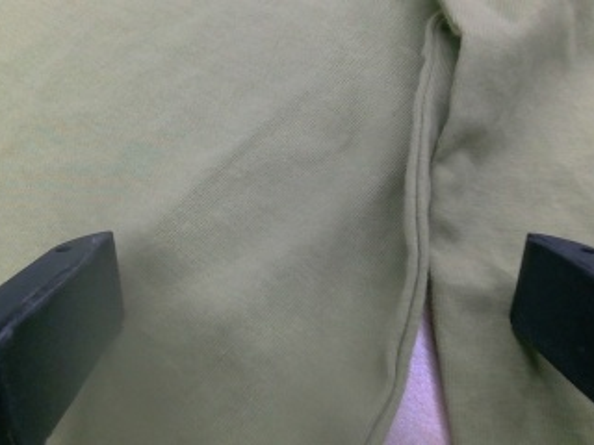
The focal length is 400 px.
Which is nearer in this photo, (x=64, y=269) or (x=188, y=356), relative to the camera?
(x=64, y=269)

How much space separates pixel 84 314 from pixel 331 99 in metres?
0.092

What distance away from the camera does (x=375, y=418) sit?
86 millimetres

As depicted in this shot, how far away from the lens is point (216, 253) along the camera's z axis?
3.99 inches

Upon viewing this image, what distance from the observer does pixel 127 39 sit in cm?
13.5

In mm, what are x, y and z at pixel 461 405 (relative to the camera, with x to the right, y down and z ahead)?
(36, 40, 89)

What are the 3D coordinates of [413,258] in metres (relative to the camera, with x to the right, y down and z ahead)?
(0.029, 0.009, 0.101)

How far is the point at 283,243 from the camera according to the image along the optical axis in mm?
103

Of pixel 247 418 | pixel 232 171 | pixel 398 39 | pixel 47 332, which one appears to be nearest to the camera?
pixel 47 332

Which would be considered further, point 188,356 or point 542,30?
point 542,30

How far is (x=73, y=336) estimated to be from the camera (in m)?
0.066

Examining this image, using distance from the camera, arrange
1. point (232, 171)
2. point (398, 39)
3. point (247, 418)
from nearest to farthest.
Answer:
point (247, 418) → point (232, 171) → point (398, 39)

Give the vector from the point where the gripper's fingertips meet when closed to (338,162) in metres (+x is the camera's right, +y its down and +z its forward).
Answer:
(0.008, -0.024, 0.003)

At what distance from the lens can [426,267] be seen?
0.330 ft

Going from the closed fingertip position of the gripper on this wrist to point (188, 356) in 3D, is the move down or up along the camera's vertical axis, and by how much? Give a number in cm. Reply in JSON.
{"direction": "down", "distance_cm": 2.4}

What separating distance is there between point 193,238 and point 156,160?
2.8 centimetres

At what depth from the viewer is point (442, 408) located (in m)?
0.089

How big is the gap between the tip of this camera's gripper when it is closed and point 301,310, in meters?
0.023

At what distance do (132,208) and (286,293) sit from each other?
4.8 cm

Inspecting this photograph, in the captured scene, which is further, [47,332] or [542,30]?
[542,30]

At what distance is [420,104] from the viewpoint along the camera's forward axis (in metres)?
0.123

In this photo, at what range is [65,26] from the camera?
13.6 cm

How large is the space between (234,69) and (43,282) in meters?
0.093

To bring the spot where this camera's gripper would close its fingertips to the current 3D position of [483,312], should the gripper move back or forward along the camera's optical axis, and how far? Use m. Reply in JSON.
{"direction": "back", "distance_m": 0.025}

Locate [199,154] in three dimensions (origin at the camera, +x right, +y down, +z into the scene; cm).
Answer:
(-2.8, -2.0, 11.5)

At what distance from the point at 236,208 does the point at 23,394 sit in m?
0.064

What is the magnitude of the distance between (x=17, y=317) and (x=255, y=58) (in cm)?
10.7
